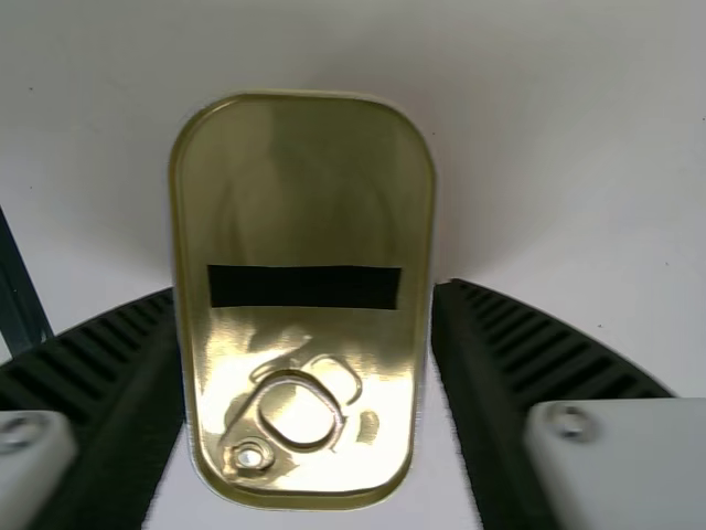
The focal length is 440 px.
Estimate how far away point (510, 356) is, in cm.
8.4
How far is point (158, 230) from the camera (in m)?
0.141
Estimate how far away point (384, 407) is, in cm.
10.8
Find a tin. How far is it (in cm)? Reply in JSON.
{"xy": [302, 192], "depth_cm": 9.3}
